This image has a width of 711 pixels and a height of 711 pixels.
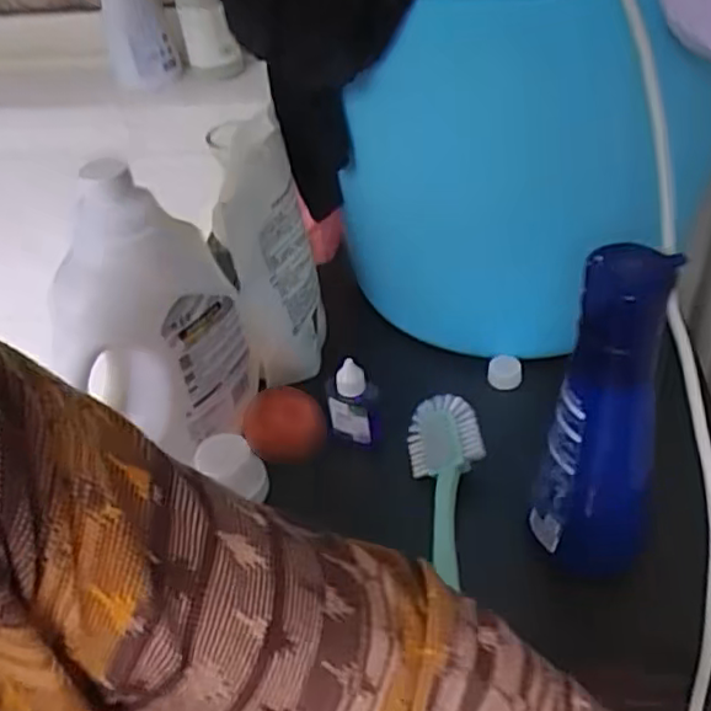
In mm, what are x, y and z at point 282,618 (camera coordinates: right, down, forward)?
(-24, 86, 253)

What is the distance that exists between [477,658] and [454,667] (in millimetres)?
12

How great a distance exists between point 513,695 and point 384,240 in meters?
0.479

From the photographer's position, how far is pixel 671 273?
407 millimetres

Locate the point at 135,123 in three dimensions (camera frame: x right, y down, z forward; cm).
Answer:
(-28.1, -29.7, 95.5)

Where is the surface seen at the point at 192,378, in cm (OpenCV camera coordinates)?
(-12.3, 1.7, 57.0)

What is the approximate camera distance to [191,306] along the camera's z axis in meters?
0.544

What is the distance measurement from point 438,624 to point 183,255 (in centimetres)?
33.9

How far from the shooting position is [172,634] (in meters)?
0.232

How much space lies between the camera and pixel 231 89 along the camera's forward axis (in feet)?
2.963

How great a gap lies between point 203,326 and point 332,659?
1.123 feet

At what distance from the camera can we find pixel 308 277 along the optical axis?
66.3cm

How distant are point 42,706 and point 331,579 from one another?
0.099 meters

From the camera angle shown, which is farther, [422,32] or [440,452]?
[440,452]

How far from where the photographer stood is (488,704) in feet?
0.907

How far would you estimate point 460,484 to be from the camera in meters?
0.620

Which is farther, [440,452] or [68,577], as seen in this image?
[440,452]

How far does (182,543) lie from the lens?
0.797ft

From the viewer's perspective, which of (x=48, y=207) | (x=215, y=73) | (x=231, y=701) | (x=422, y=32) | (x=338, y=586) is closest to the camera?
(x=231, y=701)

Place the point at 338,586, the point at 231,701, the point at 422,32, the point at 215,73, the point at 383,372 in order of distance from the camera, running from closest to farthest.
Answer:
the point at 231,701
the point at 338,586
the point at 422,32
the point at 383,372
the point at 215,73

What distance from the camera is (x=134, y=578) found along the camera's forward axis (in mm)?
227

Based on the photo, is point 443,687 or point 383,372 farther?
point 383,372

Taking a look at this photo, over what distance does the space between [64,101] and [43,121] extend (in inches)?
1.69
